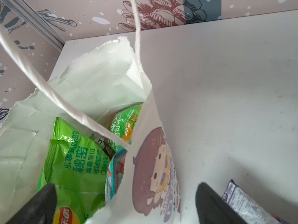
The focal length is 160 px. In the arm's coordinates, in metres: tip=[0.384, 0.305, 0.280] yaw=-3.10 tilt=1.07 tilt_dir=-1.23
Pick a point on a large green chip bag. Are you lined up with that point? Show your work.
Large green chip bag: at (75, 163)
Going straight down, the gripper lands at: (169, 193)
Offset right in the picture ≈ -0.120 m
Offset up in the picture ≈ 0.035 m
Picture right, in the arm's axes = (cos(yaw), sin(yaw)) = (cos(-3.10), sin(-3.10)) = (-0.999, -0.042)
Picture up, in the arm's axes = (-sin(yaw), cos(yaw)) = (0.042, -0.999)
Move = offset right × picture right + offset up × picture up = -0.120 × (-0.999, -0.042) + 0.035 × (0.042, -0.999) = (0.121, -0.030) m
Target = tip + move = (0.384, 0.305) + (0.121, -0.030) = (0.505, 0.275) m
Distance to move = √(0.121² + (-0.030)²) = 0.125 m
Lined up (within 0.02 m)? 0.125 ≥ 0.02, so no
